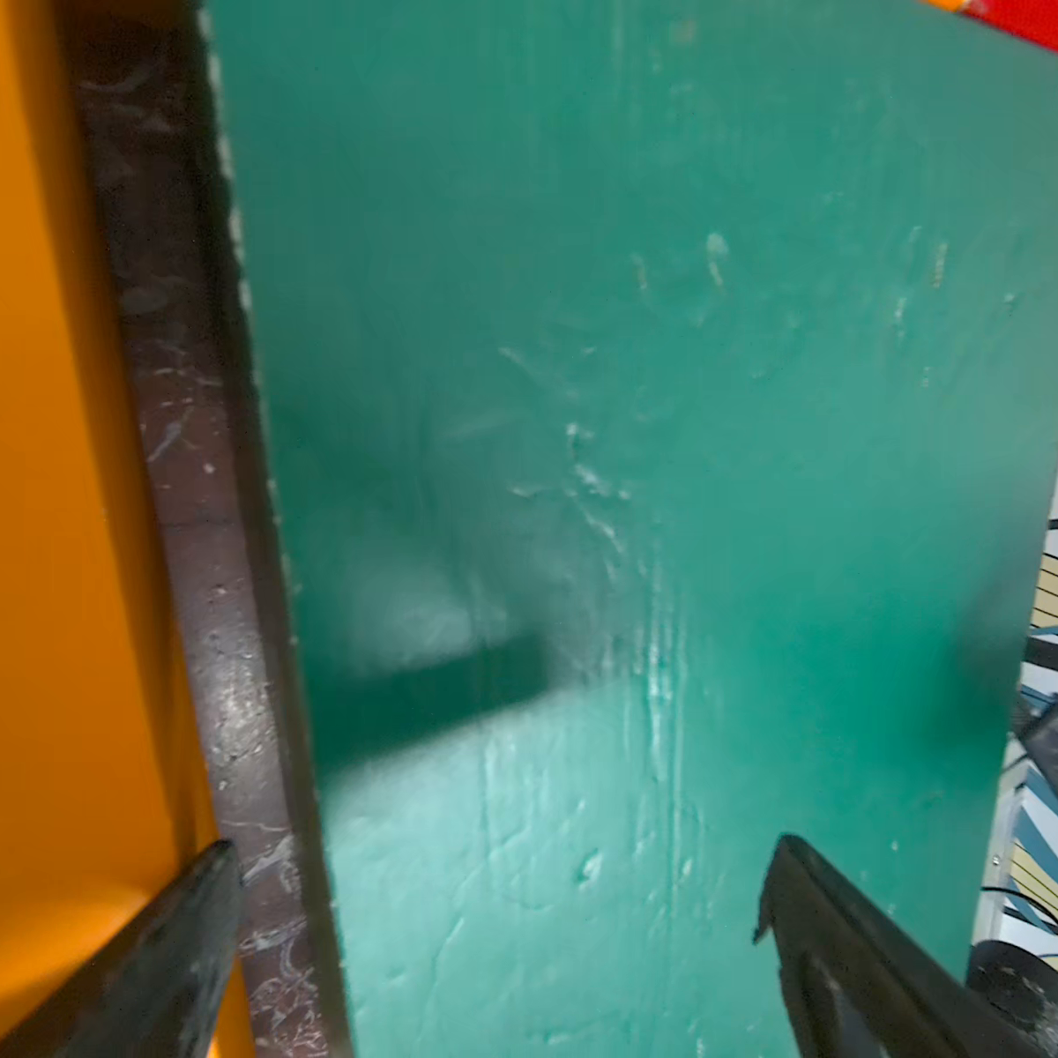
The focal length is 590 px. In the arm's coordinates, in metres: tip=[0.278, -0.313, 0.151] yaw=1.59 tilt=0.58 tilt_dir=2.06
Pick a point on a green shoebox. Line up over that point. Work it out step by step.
Green shoebox: at (667, 505)
Spot straight below the gripper: (458, 800)
Error right in the image: about 0.046 m
Error up in the image: about 0.047 m
Image right, in the arm's axes = (cos(yaw), sin(yaw)) = (cos(1.59), sin(1.59)) = (-0.019, 1.000)
Image up, in the arm's axes = (-sin(yaw), cos(yaw)) = (-1.000, -0.019)
Move = error right * image right + error up * image up = 0.046 * (-0.019, 1.000) + 0.047 * (-1.000, -0.019) = (-0.048, 0.045) m
Goal = tip + move = (0.278, -0.313) + (-0.048, 0.045) = (0.230, -0.268) m
Length of the move = sqrt((-0.048)^2 + 0.045^2) = 0.066 m
Lined up to begin with (within 0.02 m)? 0.066 >= 0.02, so no
